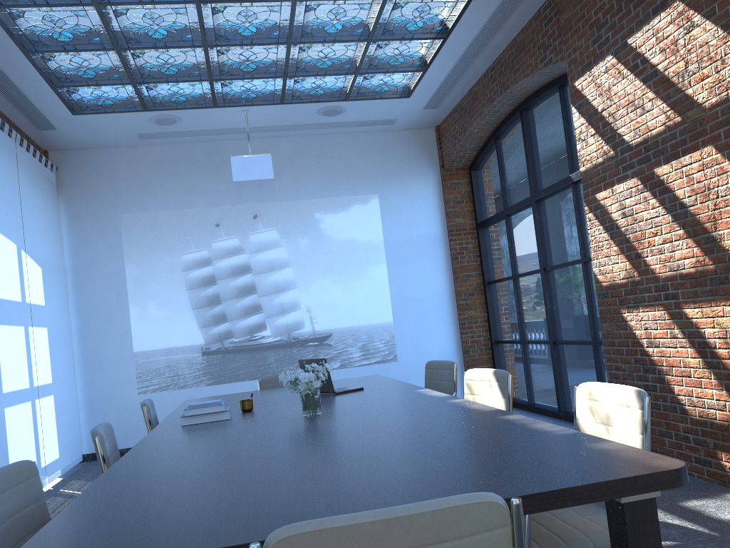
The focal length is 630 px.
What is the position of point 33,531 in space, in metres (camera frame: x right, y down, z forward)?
(-1.26, 0.88, 2.39)

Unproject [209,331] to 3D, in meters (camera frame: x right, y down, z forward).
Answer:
(-2.05, 0.43, 8.35)

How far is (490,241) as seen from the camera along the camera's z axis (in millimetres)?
8755

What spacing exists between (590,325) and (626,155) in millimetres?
2099

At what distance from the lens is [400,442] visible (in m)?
2.54

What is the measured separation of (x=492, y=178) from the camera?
8.42 m

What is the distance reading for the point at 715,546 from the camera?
3.15 meters

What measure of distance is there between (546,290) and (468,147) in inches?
94.7

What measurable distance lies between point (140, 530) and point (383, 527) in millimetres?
826

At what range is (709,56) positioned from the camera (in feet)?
12.5

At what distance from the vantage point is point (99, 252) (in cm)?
818

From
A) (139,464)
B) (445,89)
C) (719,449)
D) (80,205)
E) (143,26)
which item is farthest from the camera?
(80,205)

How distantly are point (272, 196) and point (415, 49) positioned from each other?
304cm

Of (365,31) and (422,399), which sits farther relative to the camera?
(365,31)

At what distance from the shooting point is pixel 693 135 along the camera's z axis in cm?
400

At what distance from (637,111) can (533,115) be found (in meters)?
2.69

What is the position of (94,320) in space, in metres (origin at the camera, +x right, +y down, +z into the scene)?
(-3.47, 0.27, 8.11)

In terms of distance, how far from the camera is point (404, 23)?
5.83 metres

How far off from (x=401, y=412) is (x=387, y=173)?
605 centimetres

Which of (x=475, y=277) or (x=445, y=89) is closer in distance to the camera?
(x=445, y=89)

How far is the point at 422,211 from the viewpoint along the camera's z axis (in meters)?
8.96

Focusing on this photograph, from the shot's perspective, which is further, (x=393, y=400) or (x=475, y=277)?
(x=475, y=277)

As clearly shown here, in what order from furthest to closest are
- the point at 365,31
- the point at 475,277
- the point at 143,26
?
1. the point at 475,277
2. the point at 365,31
3. the point at 143,26
